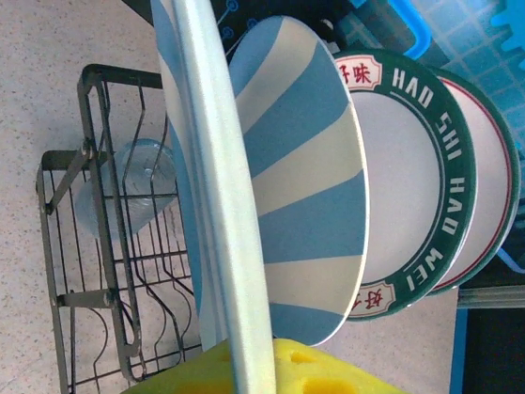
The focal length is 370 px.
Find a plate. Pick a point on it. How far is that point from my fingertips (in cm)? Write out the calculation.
Where the fingertips would meet: pixel (264, 359), depth: about 9.3 cm
Plate: pixel (414, 129), depth: about 24.2 cm
Forward = object depth - fingertip depth = 24.2 - 9.3 = 14.9 cm
Right of the fingertips: about 10.2 cm
Down from the fingertips: about -9.8 cm
Distance = sqrt(forward^2 + right^2 + down^2) = sqrt(14.9^2 + 10.2^2 + (-9.8)^2) = 20.5 cm
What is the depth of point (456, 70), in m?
0.473
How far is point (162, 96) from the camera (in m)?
0.543
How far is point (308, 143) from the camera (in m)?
0.182
